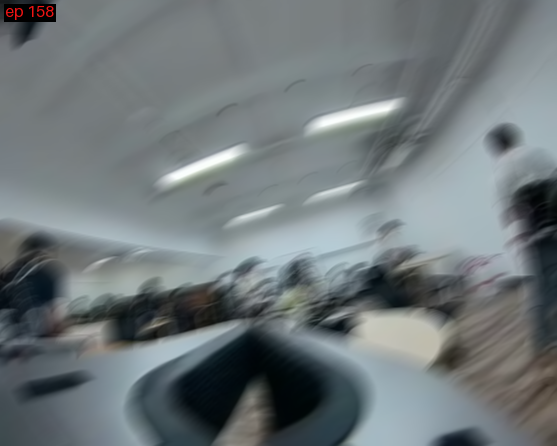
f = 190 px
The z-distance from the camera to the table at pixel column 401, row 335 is 0.85 m.
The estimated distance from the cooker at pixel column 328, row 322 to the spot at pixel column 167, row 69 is 3.08 m.
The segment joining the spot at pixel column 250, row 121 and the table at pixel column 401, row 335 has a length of 3.35 m.
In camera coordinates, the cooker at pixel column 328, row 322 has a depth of 0.75 m.
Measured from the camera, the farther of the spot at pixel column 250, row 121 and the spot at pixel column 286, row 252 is the spot at pixel column 286, row 252.
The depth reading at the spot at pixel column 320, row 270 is 5.76 m.
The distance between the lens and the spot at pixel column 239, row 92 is 2.38 m.
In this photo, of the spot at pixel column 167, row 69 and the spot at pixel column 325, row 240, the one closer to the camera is the spot at pixel column 167, row 69.
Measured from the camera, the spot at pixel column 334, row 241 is 5.87 m away.
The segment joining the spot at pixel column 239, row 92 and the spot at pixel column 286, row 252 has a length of 4.61 m.
